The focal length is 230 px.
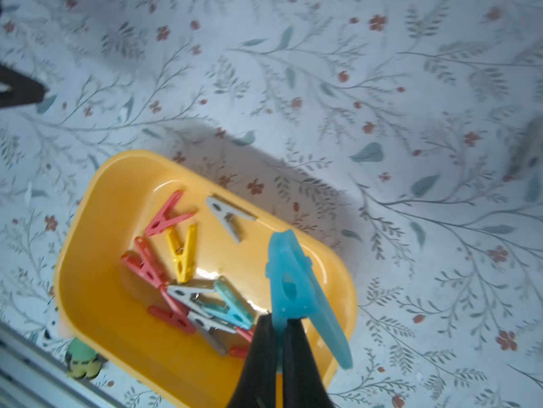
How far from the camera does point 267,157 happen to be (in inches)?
9.70

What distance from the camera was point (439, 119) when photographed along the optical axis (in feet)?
0.72

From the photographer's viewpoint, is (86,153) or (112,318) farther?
(86,153)

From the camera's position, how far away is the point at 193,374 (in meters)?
0.22

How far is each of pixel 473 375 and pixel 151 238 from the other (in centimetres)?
35.4

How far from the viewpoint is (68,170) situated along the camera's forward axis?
28.5 cm

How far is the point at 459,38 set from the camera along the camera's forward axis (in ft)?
0.71

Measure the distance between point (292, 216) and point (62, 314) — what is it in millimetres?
222

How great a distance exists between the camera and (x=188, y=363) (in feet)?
0.74

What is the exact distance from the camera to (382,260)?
0.748ft

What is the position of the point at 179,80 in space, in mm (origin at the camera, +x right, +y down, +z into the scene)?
(-106, -132, 264)

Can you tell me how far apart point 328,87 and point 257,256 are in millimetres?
182

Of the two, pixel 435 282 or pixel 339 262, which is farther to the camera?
pixel 435 282

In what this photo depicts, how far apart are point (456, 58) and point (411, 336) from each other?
26.0cm

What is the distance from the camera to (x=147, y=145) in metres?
0.27

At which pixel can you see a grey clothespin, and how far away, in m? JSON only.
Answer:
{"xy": [227, 216], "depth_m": 0.241}

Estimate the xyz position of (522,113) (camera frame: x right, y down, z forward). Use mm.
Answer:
(240, -80, 207)

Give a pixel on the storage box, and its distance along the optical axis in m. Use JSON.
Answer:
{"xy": [90, 289], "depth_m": 0.232}

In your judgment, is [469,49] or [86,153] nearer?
[469,49]

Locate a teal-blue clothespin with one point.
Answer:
(290,283)

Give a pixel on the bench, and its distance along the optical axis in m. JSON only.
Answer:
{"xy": [414, 88], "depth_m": 0.222}
